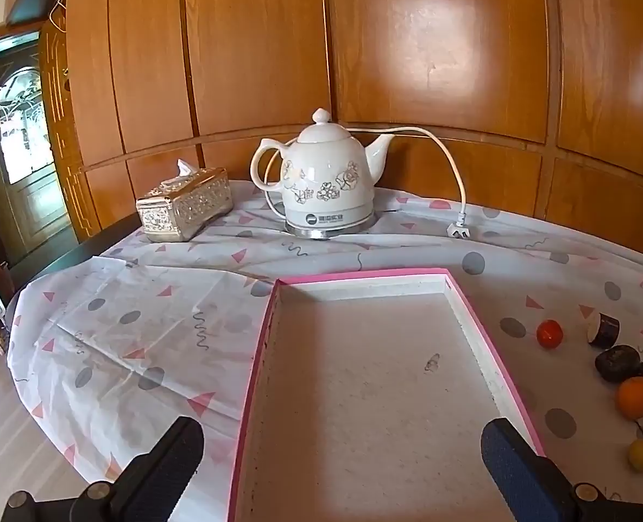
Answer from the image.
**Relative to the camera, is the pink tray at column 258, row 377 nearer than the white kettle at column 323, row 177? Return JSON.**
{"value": true}

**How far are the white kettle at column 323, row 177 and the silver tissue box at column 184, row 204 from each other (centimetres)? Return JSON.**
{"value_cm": 26.5}

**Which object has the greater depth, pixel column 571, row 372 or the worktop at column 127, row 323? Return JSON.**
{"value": "worktop at column 127, row 323"}

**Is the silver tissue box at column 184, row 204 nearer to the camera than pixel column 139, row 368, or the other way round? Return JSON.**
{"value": "pixel column 139, row 368"}

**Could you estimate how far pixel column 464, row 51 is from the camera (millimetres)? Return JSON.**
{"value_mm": 432}

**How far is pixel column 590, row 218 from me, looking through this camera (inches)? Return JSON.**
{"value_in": 17.2}

